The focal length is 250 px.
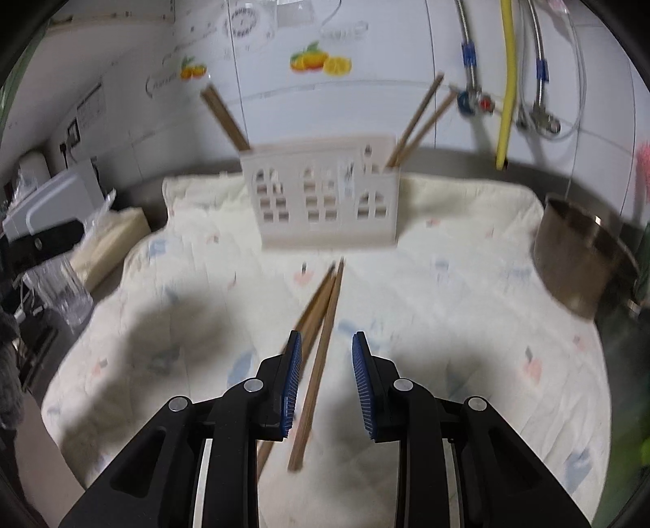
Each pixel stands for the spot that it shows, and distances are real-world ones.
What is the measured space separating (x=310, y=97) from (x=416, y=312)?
36.4cm

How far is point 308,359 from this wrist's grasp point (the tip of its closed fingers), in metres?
0.09

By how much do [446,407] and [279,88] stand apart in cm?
45.9

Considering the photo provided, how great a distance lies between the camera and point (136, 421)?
0.16 metres

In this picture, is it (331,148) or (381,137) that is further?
(381,137)

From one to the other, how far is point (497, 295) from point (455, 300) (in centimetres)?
5.7

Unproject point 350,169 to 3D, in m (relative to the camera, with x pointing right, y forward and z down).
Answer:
(0.030, 0.261, -0.119)

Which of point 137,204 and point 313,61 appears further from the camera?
point 137,204

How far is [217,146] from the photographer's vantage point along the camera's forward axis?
0.41m

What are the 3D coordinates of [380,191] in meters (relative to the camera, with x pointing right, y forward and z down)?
(0.067, 0.279, -0.100)

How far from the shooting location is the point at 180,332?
0.807 ft

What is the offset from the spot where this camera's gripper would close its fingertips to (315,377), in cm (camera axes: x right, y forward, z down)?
(-0.9, 6.4, 4.7)

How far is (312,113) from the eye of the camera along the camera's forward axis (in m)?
0.35

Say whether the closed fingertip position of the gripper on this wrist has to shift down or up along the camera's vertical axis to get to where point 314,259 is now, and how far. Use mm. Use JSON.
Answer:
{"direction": "up", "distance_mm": 57}

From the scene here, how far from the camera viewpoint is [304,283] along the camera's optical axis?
0.29 meters

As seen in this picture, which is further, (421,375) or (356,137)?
(356,137)

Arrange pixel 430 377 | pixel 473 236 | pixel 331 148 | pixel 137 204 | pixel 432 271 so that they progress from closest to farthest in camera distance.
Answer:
pixel 430 377
pixel 331 148
pixel 432 271
pixel 473 236
pixel 137 204

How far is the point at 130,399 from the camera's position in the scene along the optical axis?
17.5cm

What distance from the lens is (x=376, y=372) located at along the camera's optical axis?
90mm

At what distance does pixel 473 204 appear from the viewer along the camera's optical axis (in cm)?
35.3

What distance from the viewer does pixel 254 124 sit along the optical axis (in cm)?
37.7

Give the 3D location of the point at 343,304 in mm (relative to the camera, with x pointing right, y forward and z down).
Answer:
(20, 259, 29)

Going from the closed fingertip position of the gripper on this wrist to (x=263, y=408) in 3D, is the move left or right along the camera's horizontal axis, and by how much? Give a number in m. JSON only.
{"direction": "left", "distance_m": 0.021}

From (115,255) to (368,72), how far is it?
0.59m

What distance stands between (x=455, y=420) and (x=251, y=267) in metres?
0.30

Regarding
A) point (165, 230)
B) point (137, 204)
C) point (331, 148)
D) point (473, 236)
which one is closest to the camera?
point (331, 148)

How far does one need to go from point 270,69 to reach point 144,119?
1.056ft
